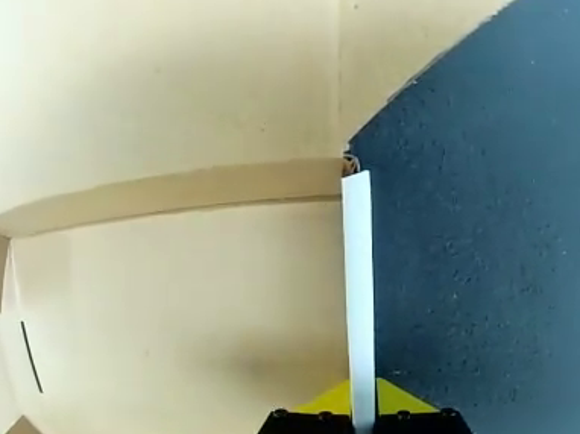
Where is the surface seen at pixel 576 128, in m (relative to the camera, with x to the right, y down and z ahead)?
(0.106, -0.040, 0.083)

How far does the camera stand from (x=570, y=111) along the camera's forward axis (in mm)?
84

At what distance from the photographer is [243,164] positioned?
10.3cm

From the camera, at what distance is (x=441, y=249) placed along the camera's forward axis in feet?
0.30

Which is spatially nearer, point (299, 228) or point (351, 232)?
point (351, 232)

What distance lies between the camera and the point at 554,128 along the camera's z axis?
0.09 metres

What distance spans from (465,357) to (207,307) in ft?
0.30

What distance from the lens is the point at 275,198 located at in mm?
101

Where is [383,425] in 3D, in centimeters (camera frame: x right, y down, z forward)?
(2.0, 4.9, 6.1)

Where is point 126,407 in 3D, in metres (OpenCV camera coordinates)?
(-0.079, 0.079, 0.111)

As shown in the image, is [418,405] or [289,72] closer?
[418,405]

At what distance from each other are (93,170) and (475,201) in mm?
147

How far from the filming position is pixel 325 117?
98mm

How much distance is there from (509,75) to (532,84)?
1.0 cm

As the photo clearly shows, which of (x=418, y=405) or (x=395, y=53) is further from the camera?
(x=395, y=53)

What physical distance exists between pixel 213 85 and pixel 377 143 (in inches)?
2.39

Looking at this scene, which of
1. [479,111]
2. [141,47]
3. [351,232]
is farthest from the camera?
[141,47]

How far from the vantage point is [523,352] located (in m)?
0.09

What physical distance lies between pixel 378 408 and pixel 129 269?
0.10m

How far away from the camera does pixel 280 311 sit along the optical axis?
100 mm

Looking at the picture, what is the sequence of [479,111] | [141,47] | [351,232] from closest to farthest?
1. [351,232]
2. [479,111]
3. [141,47]

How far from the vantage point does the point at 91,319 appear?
0.370 ft

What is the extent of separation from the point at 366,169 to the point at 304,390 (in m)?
0.08
